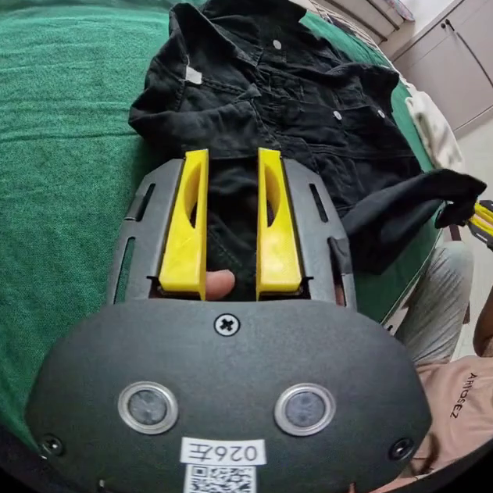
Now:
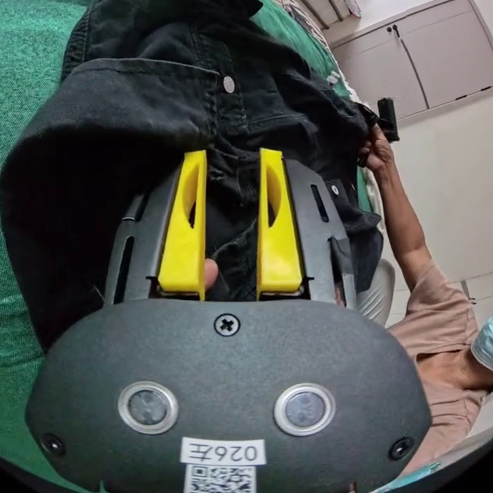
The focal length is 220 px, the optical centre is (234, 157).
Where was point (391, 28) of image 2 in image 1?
[444, 24]
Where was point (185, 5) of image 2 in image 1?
[230, 10]
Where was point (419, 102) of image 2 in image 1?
[490, 95]
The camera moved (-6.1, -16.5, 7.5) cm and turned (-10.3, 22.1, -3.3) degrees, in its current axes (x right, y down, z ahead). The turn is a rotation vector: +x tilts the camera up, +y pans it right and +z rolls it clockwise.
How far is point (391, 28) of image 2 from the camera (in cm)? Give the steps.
Match in image 1: (444, 24)
Lens distortion: too large to triangulate
Depth ≈ 176.7 cm
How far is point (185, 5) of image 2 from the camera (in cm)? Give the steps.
Match in image 1: (230, 10)
Lens distortion: too large to triangulate
Depth ≈ 19.3 cm
